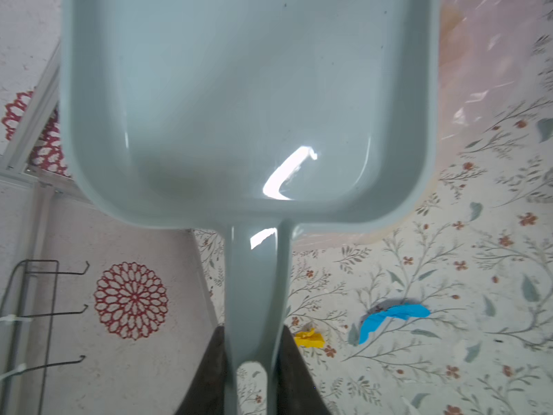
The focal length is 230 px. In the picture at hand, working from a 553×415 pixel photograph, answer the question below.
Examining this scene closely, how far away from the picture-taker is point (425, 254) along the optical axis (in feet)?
1.280

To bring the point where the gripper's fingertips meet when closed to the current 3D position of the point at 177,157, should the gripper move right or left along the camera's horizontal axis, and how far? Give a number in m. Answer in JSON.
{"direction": "left", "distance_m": 0.026}

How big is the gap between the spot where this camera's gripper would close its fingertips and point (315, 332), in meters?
0.391

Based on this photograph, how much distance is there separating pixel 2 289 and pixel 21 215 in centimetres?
14.2

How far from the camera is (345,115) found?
95mm

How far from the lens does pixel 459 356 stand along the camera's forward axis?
0.343 m

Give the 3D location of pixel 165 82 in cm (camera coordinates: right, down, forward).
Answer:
(-4.2, -4.3, 8.2)

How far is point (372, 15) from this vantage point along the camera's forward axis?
93 mm

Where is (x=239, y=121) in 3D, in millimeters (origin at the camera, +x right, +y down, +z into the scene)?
(-15, -31, 89)

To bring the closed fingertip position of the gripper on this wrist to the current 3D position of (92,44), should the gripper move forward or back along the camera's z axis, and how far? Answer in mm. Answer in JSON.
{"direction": "back", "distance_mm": 24}

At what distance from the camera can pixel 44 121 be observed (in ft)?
1.245

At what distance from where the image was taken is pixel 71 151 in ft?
0.202

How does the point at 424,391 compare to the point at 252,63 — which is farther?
the point at 424,391

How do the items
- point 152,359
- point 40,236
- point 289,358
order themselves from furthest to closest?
point 152,359 → point 40,236 → point 289,358

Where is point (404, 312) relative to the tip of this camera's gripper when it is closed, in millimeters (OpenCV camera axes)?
(200, 97, 280)

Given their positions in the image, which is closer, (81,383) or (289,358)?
(289,358)

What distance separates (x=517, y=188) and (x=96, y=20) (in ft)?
1.584

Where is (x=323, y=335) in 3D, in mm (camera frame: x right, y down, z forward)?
(81, 218, 433)

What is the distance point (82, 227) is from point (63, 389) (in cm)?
29.9

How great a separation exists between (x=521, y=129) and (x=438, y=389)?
0.359 m

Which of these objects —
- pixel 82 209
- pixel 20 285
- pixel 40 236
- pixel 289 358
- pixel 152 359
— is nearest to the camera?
pixel 289 358

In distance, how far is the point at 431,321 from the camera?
0.366 metres

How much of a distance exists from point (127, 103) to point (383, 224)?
9.7cm

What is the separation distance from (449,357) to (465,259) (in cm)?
12.7

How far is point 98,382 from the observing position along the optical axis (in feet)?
1.194

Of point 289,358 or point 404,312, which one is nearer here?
point 289,358

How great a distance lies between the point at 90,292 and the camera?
42.8cm
